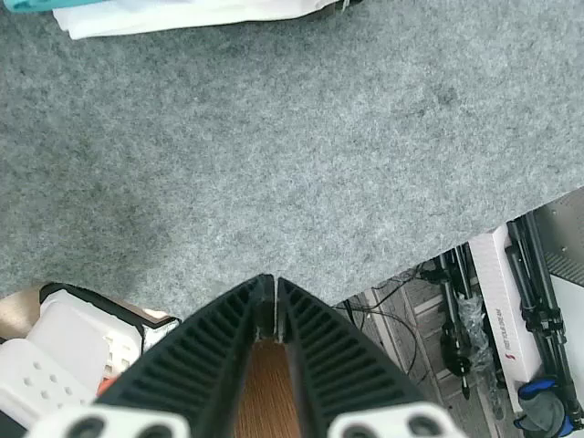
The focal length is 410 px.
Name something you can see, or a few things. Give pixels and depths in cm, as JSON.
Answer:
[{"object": "white cloth", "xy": [183, 14], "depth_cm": 18.5}]

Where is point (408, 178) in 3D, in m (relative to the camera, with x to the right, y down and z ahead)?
(0.071, -0.027, 0.273)

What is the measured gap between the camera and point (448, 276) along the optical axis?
1.18m

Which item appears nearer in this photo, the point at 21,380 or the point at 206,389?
the point at 206,389

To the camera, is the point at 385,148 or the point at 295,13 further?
the point at 385,148

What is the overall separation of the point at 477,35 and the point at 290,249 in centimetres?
17.8

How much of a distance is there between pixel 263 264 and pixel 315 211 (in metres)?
0.05

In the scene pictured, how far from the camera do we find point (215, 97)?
232 mm

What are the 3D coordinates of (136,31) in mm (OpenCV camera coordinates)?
(-77, -88, 194)

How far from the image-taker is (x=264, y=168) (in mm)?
249

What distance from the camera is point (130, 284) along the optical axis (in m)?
0.25

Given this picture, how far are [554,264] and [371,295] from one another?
46.7cm

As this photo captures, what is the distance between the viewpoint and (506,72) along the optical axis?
0.27 metres

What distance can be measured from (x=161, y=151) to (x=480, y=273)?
1.05 meters

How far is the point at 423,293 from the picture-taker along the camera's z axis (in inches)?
48.13

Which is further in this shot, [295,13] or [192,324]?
[295,13]

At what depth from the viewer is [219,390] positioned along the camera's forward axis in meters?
0.09

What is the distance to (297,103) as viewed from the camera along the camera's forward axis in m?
0.24
